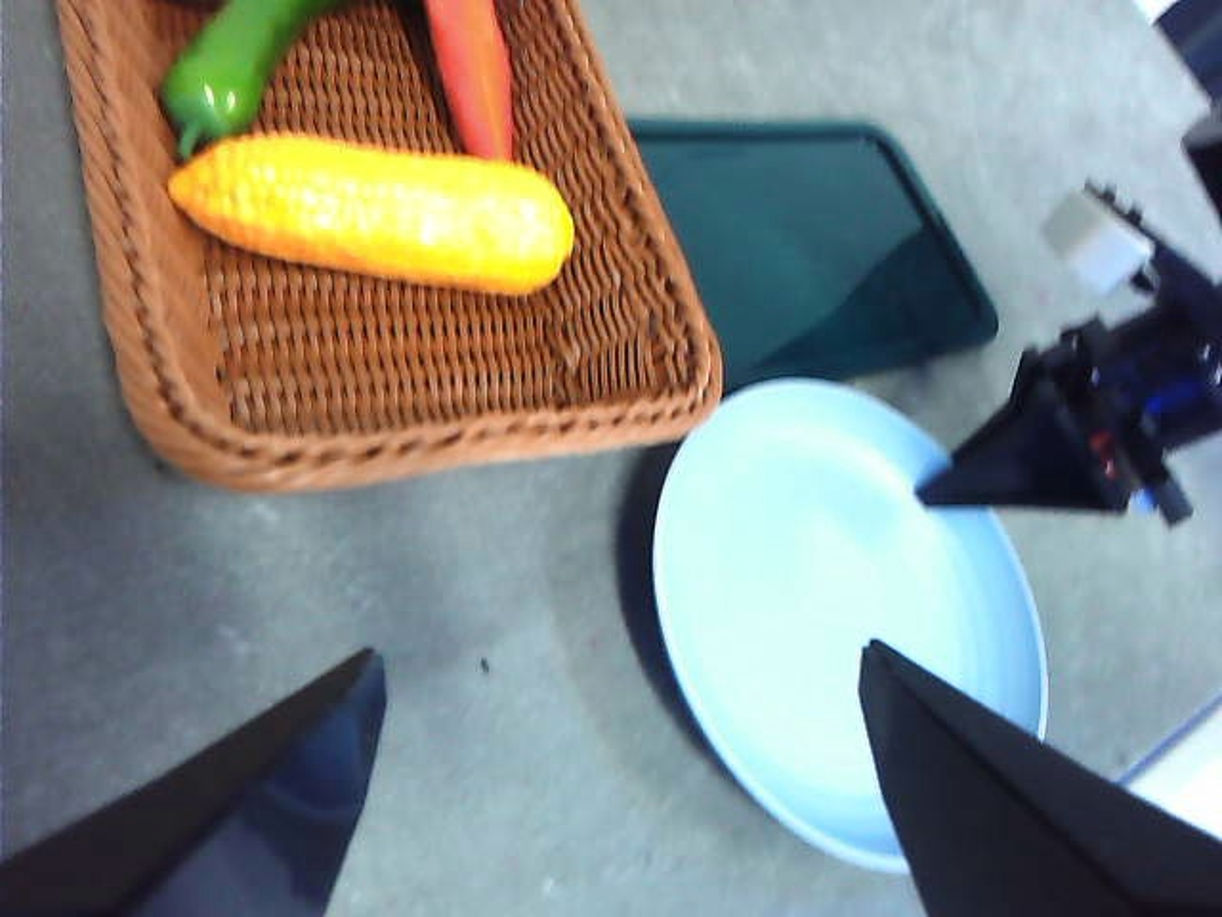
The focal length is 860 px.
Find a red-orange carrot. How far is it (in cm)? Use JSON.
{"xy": [472, 65], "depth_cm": 36.8}
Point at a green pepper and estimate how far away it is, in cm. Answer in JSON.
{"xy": [239, 65], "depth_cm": 31.8}
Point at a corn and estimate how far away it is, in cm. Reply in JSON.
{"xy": [373, 213], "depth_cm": 29.9}
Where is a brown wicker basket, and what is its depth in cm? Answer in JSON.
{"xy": [384, 402], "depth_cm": 31.7}
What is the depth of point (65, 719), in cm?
24.5
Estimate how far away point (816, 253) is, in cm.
48.4
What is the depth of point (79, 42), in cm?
26.6
